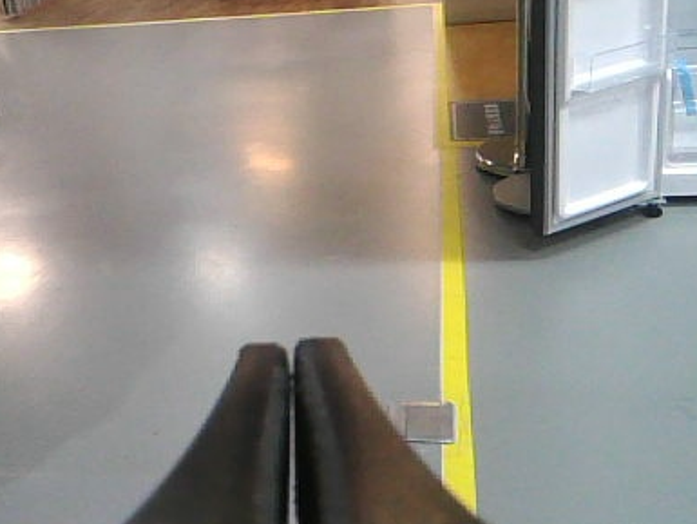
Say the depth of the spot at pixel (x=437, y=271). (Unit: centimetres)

216.8

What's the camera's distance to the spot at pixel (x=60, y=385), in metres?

1.854

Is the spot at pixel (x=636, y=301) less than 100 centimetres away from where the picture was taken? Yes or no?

No.

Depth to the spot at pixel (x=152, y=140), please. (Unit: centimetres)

328.8

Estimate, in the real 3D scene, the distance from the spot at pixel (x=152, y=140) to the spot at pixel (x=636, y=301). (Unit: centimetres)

195.1

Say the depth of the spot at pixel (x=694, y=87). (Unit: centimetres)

233.2

